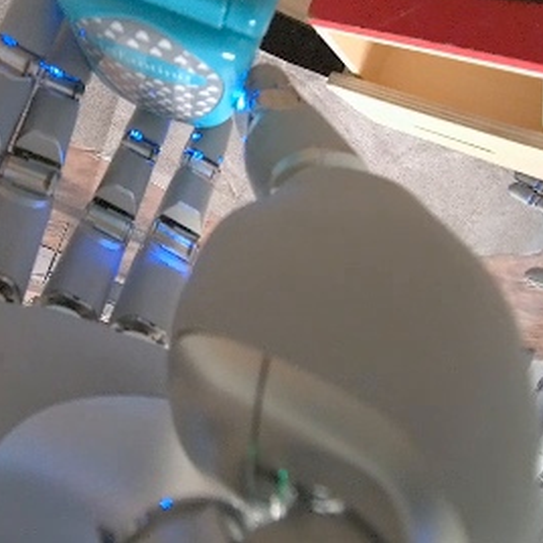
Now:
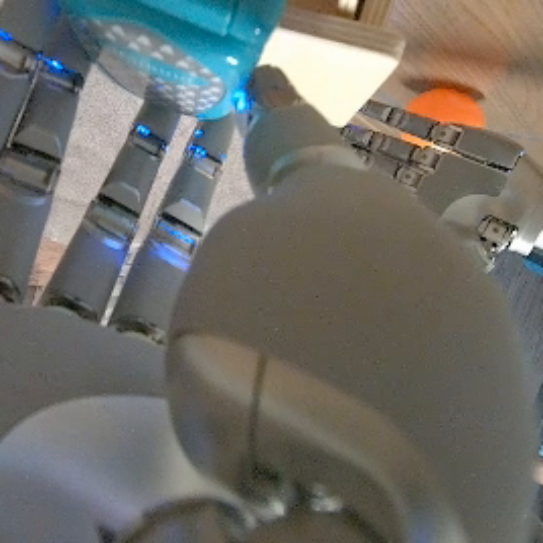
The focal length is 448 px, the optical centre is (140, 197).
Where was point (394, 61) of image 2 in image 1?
out of view
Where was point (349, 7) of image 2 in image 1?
out of view
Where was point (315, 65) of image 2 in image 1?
[525, 154]
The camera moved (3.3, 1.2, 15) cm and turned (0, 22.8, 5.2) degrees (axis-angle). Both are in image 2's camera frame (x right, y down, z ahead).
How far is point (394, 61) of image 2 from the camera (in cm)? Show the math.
In image 1: out of view, so can't triangulate
Estimated depth: about 15.7 cm
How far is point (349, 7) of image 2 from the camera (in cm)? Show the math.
In image 1: out of view, so can't triangulate
Estimated depth: about 15.5 cm
